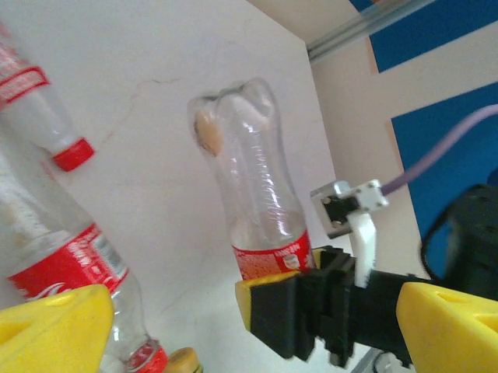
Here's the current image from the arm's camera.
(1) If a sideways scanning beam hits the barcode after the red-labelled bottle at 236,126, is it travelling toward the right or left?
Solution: left
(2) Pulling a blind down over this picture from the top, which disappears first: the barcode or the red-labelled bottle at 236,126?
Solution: the red-labelled bottle
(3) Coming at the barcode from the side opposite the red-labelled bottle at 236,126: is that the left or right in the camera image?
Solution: left
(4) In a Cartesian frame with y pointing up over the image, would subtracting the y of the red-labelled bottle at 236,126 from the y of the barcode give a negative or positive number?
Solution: negative
